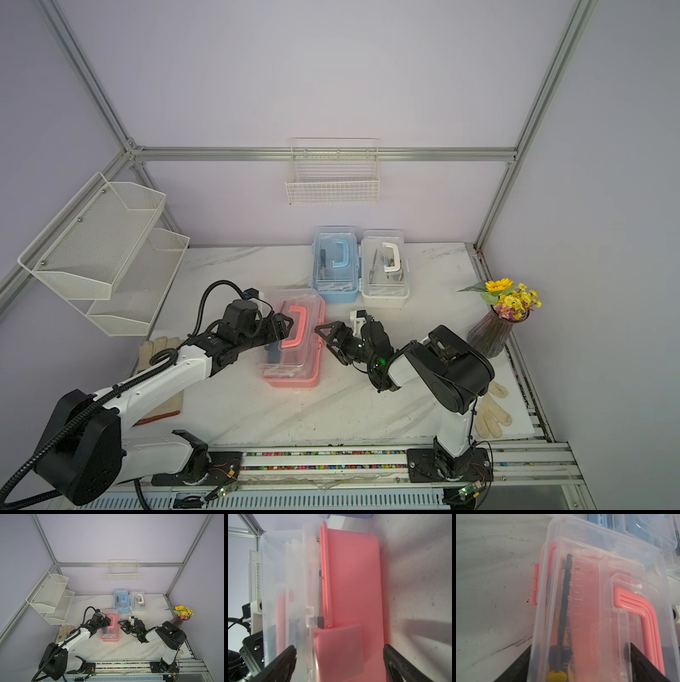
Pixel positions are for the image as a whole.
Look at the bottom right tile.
Is the target, the pink handle @ x=645, y=617, left or right of where the fingers are? Tell me briefly. -> Right, judging by the image.
Operator here: in the gripper camera, should I jog up or down to aim at the pink handle @ x=645, y=617? Answer in a sentence. -> Nudge it up.
